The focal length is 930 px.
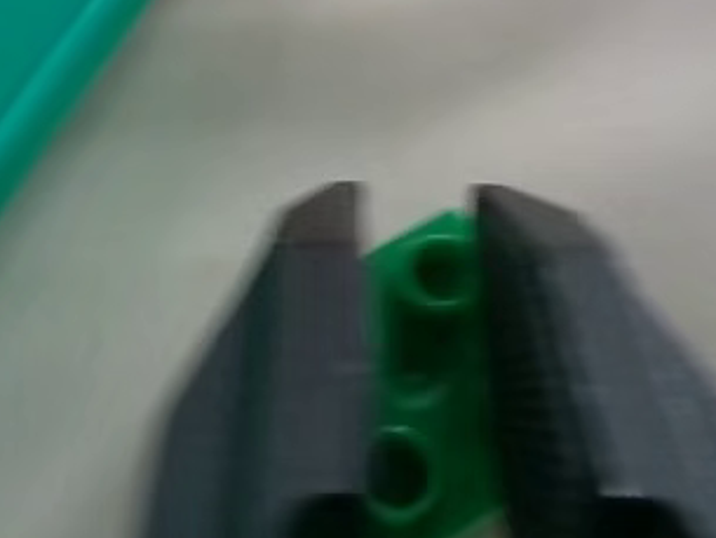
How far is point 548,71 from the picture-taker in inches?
4.82

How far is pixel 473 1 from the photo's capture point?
0.418 feet

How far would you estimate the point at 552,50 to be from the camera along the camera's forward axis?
0.124m

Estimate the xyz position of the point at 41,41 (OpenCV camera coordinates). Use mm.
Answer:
(-34, -24, 96)

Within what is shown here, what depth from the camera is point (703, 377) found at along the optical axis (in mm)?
70

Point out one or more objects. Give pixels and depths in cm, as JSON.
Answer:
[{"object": "small green block", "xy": [423, 414], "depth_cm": 9.1}]

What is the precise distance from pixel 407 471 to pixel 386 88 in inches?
2.14

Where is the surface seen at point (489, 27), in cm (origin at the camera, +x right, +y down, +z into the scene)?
(1.8, -3.4, 12.6)

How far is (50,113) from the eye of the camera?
9.9 centimetres

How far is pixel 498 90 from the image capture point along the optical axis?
0.401 feet

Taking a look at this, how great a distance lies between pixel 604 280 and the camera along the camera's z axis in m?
0.076

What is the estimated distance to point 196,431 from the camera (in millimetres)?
69

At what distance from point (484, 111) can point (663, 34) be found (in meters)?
0.027

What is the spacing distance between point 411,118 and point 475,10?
0.064 ft

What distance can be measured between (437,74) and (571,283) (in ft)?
0.183
